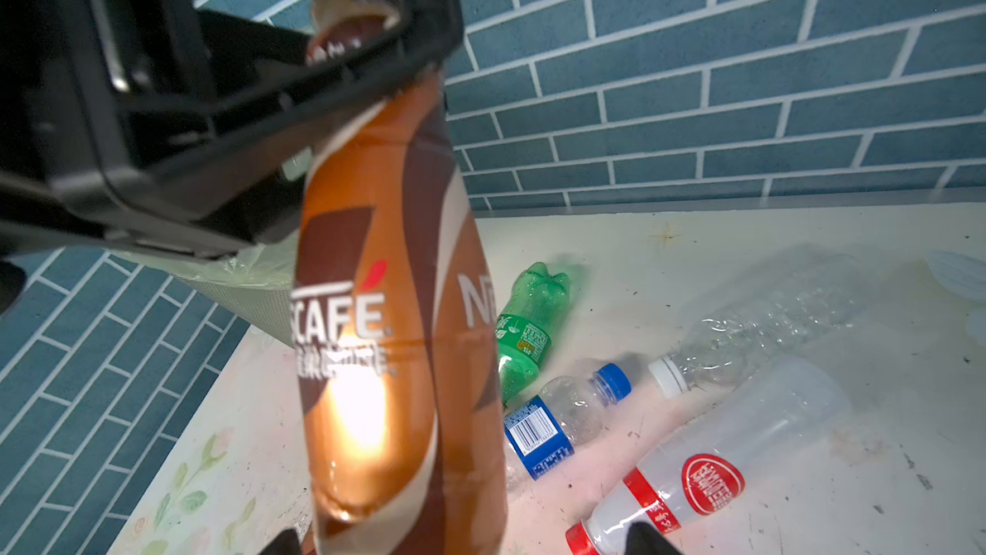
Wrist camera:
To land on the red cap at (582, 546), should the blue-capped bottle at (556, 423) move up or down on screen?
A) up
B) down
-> B) down
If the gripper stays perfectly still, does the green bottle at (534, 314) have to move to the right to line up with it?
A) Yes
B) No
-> B) No
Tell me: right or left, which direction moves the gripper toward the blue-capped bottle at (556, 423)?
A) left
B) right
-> B) right
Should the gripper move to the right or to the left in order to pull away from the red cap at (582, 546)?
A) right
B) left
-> B) left
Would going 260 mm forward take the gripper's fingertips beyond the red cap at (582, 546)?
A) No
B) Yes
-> B) Yes
